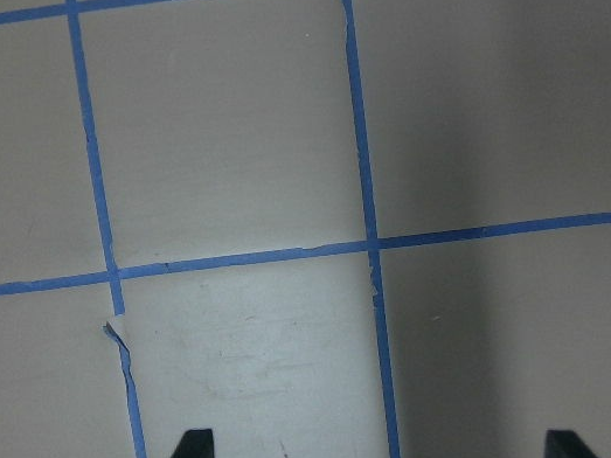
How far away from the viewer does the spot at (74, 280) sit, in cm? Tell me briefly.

Close to 51.2 centimeters.

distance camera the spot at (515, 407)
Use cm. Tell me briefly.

About 49.1 centimeters from the camera.

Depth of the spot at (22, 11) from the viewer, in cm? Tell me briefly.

About 49.6 centimeters from the camera.

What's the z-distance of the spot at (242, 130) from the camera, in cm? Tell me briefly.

Close to 49.0 centimeters.

